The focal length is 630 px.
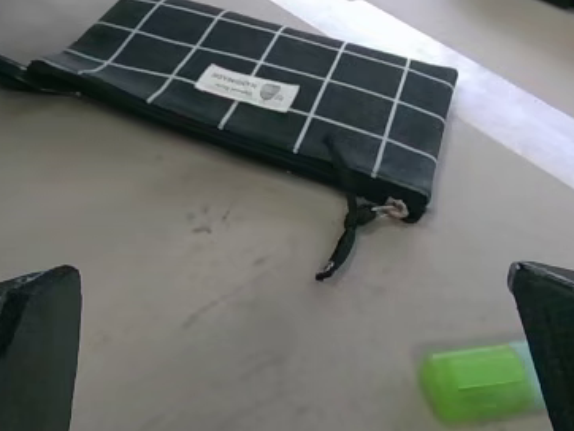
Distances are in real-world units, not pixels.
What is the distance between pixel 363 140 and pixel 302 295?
0.090m

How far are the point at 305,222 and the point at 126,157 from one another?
86 mm

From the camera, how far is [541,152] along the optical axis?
31.7 centimetres

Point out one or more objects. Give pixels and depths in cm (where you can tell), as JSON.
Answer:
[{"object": "cord", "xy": [348, 238]}, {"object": "highlighter", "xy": [481, 379], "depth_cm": 21.6}]

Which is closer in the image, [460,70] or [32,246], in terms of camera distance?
[32,246]

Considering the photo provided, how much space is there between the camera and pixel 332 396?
0.209 meters

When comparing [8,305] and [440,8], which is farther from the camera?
[440,8]

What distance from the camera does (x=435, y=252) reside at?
0.258m

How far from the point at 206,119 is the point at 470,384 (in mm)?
158

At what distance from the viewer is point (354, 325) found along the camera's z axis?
0.229 m

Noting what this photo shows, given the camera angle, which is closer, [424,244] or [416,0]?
[424,244]

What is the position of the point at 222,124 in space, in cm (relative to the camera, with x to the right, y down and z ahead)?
(-3.0, -4.2, 28.5)

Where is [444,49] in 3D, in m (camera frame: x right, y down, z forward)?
(0.091, -0.097, 0.377)

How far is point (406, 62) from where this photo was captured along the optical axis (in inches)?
13.65

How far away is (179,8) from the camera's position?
0.355 metres

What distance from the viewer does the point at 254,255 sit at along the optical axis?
0.247 metres

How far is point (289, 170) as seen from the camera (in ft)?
0.922

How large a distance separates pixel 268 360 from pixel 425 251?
0.269ft
